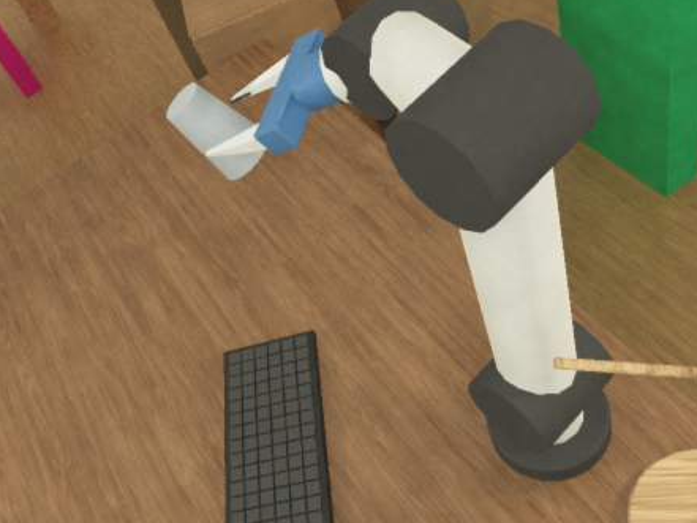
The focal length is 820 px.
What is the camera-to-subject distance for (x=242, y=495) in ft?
3.183

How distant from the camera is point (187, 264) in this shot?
1.255 meters

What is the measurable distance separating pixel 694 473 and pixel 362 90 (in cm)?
51.5

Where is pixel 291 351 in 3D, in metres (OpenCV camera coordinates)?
(-0.076, 0.119, 1.077)

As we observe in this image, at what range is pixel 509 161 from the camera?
53.2cm

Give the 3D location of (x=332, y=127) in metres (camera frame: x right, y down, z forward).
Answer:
(-0.027, -0.221, 1.356)

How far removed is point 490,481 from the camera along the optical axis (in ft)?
2.999

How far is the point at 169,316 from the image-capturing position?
1.198 m

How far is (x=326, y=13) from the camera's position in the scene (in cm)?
156.7

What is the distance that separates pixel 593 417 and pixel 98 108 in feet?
7.681

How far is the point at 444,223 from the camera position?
116.2 cm

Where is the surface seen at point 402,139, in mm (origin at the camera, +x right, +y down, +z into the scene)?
(36, -84, 568)

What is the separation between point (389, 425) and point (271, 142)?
1.204 ft

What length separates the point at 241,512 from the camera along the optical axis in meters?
0.953

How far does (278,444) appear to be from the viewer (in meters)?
0.996
